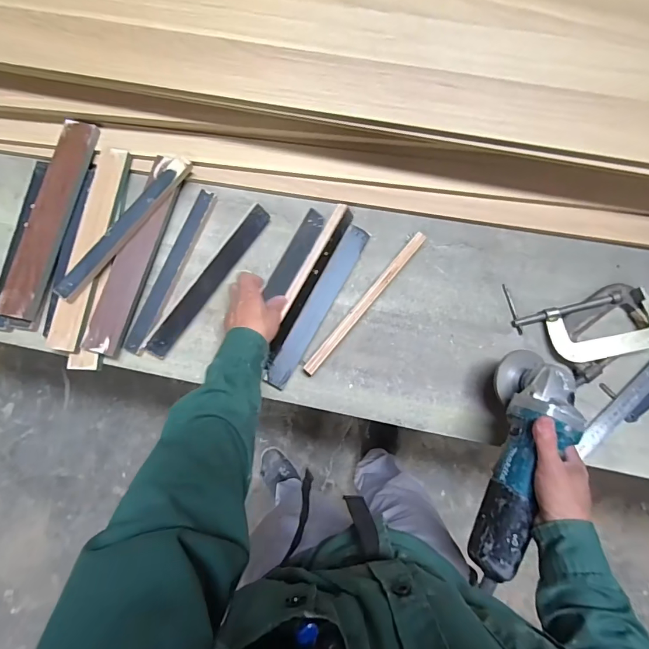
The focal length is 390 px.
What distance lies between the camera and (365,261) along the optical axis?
0.665m

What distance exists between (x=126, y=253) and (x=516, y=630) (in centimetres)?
65.5

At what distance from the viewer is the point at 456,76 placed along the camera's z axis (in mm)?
592

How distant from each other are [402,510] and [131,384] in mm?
966

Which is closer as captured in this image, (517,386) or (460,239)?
(517,386)

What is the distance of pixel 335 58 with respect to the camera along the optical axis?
56.9 centimetres

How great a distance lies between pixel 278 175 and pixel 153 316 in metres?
0.316

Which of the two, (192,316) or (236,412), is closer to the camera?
(236,412)

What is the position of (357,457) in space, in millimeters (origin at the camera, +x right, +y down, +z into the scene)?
(105, 432, 1295)

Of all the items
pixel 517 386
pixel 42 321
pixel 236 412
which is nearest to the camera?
pixel 236 412

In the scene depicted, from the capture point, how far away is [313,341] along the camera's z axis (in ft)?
2.064

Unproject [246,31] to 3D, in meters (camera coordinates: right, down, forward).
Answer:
(-0.117, -0.435, 0.575)

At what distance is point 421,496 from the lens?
837mm

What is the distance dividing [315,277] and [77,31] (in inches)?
20.08

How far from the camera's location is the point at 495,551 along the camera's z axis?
474 millimetres

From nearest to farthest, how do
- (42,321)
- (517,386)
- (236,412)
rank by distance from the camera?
(236,412) → (517,386) → (42,321)

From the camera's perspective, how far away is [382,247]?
66.6 cm

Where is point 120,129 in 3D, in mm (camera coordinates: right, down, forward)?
(-353, -336, 666)

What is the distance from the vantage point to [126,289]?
0.618 metres

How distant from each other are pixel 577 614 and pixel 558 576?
0.036m

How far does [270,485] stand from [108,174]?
3.238 feet

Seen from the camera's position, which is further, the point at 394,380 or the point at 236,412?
the point at 394,380

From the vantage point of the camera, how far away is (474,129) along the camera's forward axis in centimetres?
58.8
